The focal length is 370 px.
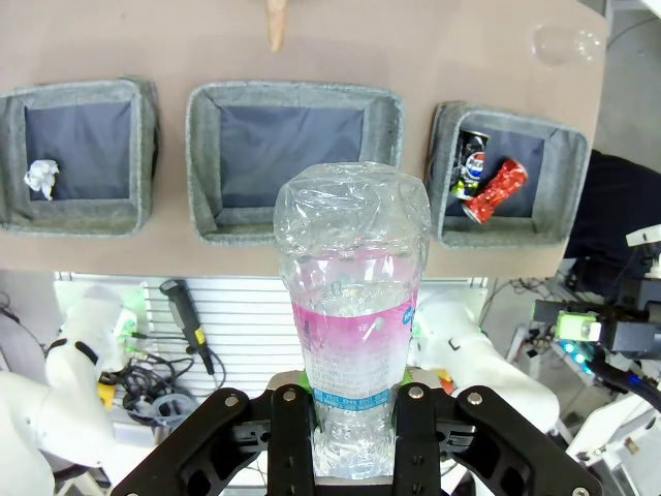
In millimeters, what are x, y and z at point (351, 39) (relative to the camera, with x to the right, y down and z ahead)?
(26, -317, 492)

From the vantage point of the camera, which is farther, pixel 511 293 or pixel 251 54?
pixel 511 293

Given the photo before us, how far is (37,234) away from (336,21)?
562 millimetres

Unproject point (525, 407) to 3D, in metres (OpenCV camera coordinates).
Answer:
(0.338, 0.272, 0.565)

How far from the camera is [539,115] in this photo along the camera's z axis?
1.925 ft

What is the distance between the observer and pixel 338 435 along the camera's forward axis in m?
0.113

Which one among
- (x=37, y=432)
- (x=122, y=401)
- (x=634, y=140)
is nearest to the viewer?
(x=37, y=432)

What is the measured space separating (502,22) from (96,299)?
38.12 inches

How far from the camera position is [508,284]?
73.52 inches

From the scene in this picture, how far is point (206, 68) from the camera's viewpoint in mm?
475

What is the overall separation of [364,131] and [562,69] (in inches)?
16.50

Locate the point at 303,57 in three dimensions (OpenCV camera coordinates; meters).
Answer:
(-0.045, -0.286, 0.493)

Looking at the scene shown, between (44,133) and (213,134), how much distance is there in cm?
29.6

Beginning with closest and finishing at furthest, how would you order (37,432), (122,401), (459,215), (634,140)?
(37,432) < (459,215) < (122,401) < (634,140)

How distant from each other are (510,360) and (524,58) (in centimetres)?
197.4

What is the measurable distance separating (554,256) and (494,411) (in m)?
0.777

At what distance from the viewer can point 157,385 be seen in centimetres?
84.8

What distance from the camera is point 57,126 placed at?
452 mm

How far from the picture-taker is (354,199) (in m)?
0.092

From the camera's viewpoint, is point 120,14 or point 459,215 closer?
point 120,14

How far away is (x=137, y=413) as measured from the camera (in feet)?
2.825

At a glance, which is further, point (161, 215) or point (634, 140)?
point (634, 140)

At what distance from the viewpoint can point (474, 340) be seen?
73.8 centimetres
